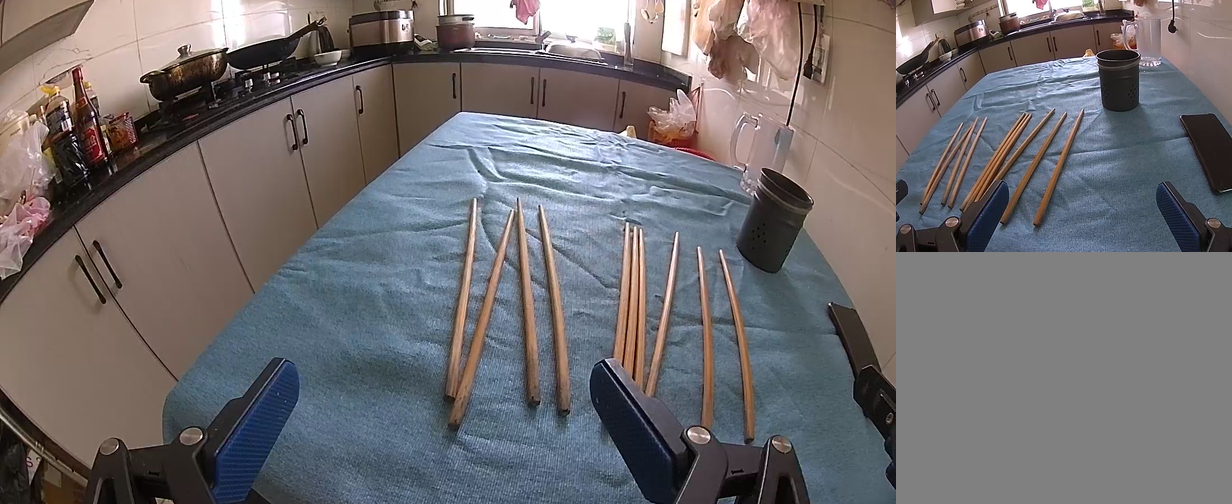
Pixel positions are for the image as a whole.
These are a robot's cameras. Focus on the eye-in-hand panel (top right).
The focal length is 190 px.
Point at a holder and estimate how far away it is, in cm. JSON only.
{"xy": [1119, 83], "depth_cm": 31.6}
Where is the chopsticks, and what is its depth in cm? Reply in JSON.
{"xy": [1011, 159], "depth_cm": 27.3}
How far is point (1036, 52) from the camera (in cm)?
153.1
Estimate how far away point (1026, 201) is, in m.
0.215
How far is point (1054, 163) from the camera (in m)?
0.263
